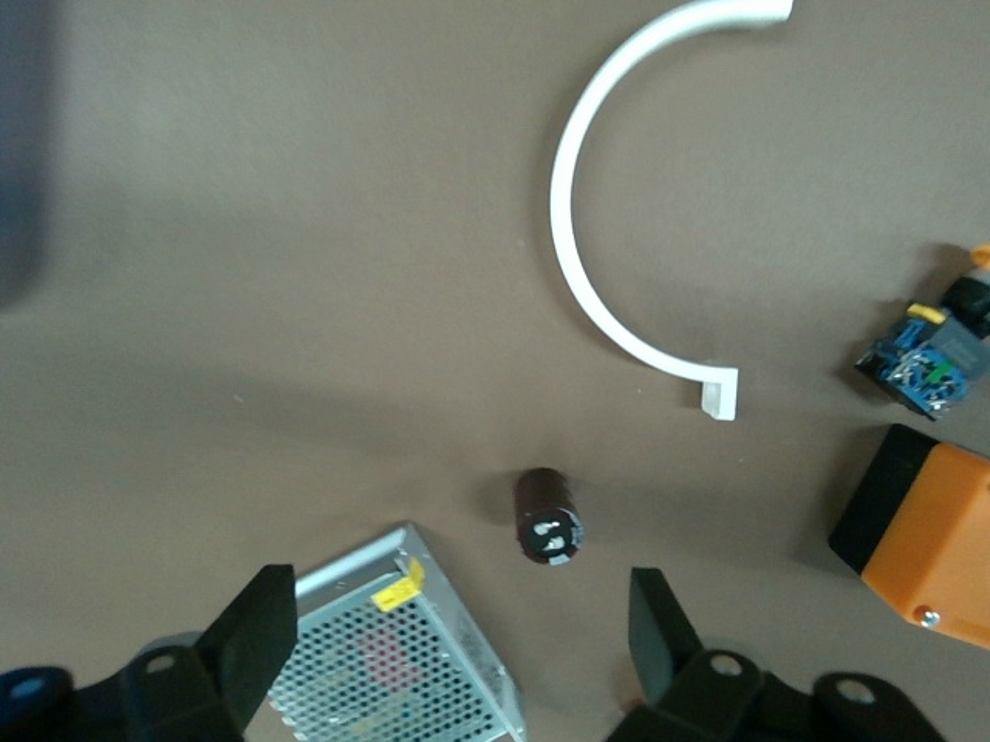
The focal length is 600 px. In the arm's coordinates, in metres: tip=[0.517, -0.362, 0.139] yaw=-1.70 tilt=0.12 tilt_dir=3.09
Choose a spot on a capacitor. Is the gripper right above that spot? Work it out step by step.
Capacitor: pixel (548, 524)
Going straight down, the gripper lands at: (476, 441)
Offset right in the image ≈ 0.032 m
Offset up in the image ≈ -0.025 m
Image right, in the arm's axes = (cos(yaw), sin(yaw)) = (cos(-1.70), sin(-1.70)) = (-0.129, -0.992)
Image up, in the arm's axes = (-sin(yaw), cos(yaw)) = (0.992, -0.129)
Move = offset right × image right + offset up × image up = 0.032 × (-0.129, -0.992) + (-0.025) × (0.992, -0.129) = (-0.029, -0.029) m
Target = tip + move = (0.517, -0.362) + (-0.029, -0.029) = (0.488, -0.391) m
Length of the move = √((-0.029)² + (-0.029)²) = 0.041 m
Lined up (within 0.02 m)? 0.041 ≥ 0.02, so no
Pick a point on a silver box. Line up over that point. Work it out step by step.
Silver box: pixel (404, 668)
Going straight down, the gripper lands at: (476, 441)
Offset right in the image ≈ -0.038 m
Offset up in the image ≈ -0.105 m
Image right, in the arm's axes = (cos(yaw), sin(yaw)) = (cos(-1.70), sin(-1.70)) = (-0.129, -0.992)
Image up, in the arm's axes = (-sin(yaw), cos(yaw)) = (0.992, -0.129)
Move = offset right × image right + offset up × image up = -0.038 × (-0.129, -0.992) + (-0.105) × (0.992, -0.129) = (-0.099, 0.051) m
Target = tip + move = (0.517, -0.362) + (-0.099, 0.051) = (0.418, -0.311) m
Length of the move = √((-0.099)² + 0.051²) = 0.111 m
Lined up already (within 0.02 m)? 0.111 ≥ 0.02, so no
